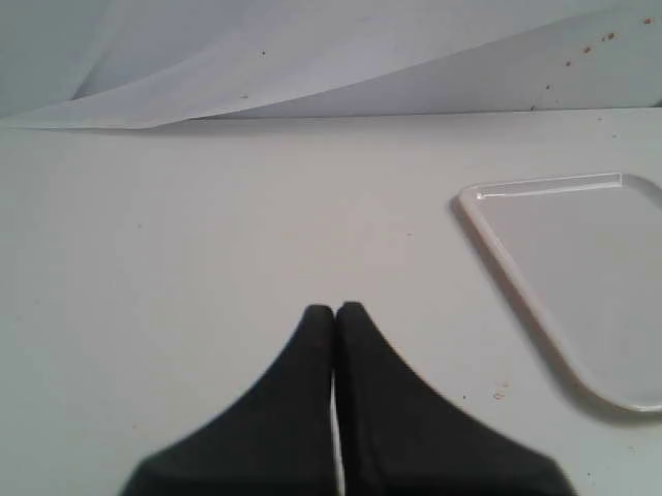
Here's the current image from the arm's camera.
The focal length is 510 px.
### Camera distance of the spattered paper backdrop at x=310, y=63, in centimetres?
60.1 cm

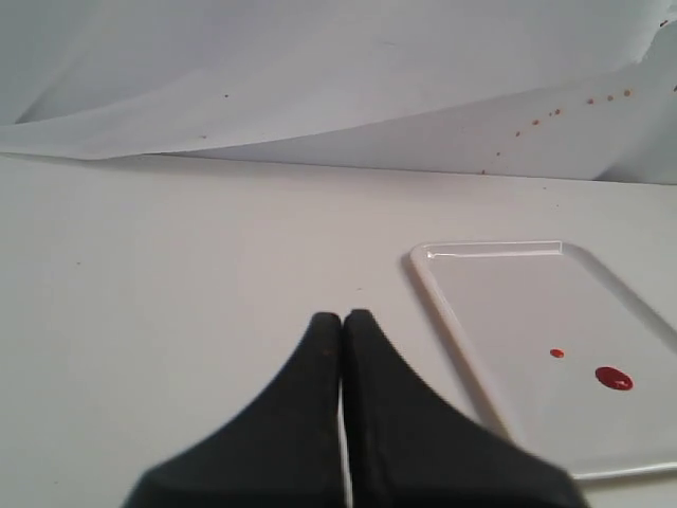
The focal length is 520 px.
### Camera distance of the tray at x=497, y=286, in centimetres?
49.3 cm

